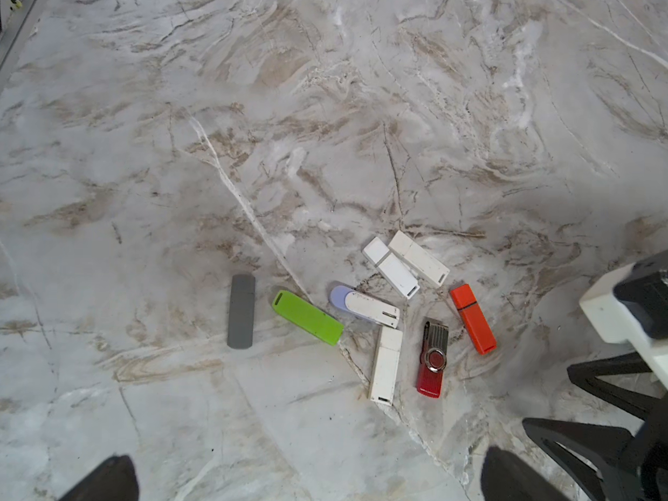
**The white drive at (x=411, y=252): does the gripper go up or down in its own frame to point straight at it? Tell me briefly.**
It's down in the gripper's frame.

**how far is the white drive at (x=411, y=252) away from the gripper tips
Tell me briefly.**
roughly 23.9 cm

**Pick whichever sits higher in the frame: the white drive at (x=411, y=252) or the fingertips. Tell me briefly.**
The white drive at (x=411, y=252) is higher in the frame.

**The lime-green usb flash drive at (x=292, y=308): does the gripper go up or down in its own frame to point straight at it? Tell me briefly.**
The gripper should go down.

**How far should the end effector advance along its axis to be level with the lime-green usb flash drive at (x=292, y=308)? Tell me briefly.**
Approximately 17.5 cm.

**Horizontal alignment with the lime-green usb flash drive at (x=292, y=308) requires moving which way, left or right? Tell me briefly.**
The answer is left.

